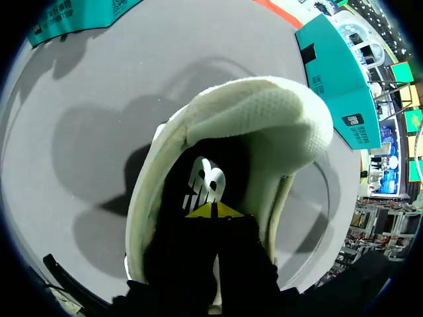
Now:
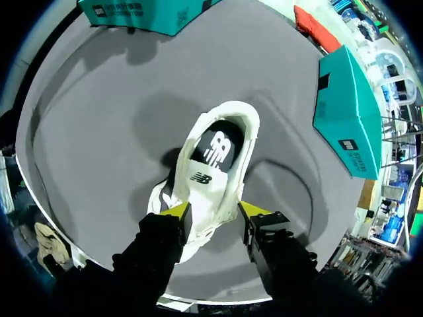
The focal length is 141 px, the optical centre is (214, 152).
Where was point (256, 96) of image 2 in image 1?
[238, 78]
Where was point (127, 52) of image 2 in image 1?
[55, 64]
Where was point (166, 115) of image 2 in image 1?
[103, 139]
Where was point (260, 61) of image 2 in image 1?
[230, 33]
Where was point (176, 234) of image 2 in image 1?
on the gripper
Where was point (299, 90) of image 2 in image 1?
[286, 65]
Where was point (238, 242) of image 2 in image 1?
hidden
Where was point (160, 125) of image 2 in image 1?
[97, 160]
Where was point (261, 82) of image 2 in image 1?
[239, 59]
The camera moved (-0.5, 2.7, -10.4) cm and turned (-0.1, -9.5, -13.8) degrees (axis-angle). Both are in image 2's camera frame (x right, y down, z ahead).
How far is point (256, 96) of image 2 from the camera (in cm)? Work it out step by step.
Same point in image 1: (238, 78)
Lens distortion: too large to triangulate
Estimated depth ≈ 26.4 cm
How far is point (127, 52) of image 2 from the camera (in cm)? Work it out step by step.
Same point in image 1: (55, 64)
Lens distortion: too large to triangulate
Estimated depth ≈ 20.8 cm
